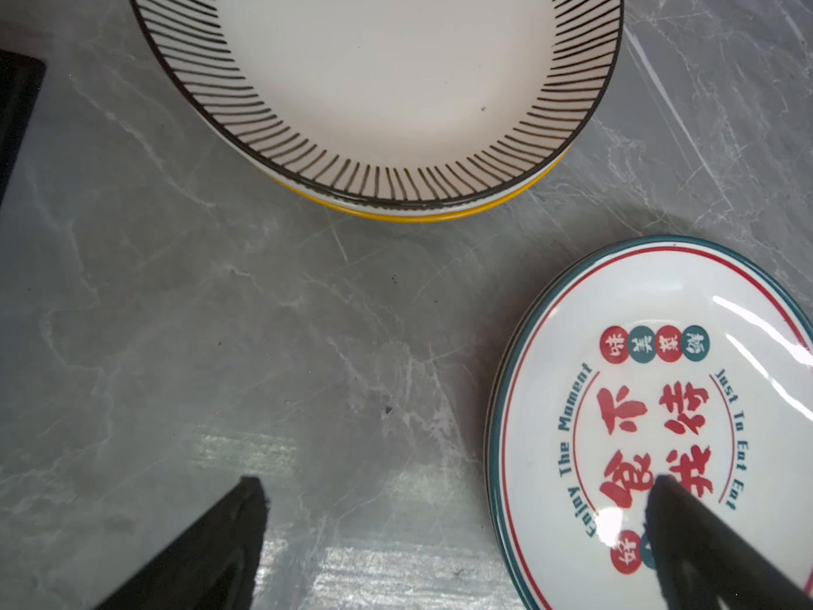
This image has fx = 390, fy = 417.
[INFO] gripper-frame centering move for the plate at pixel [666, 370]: right: 0.110m and down: 0.050m
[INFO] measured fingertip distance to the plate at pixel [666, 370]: 0.159m
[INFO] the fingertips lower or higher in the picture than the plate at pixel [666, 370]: lower
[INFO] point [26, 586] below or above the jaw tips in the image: below
